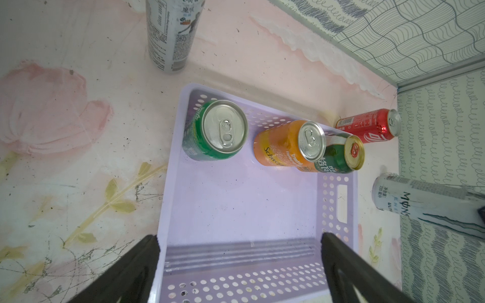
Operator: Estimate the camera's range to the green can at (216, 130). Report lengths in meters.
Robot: 0.181 m.
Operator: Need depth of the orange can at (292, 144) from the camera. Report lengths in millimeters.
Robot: 234 mm.
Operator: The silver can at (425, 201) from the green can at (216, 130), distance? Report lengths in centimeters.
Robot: 52.2 cm.
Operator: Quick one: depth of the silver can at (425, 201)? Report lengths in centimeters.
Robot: 39.5 cm.
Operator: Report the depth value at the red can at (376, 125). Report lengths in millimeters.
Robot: 353 mm.
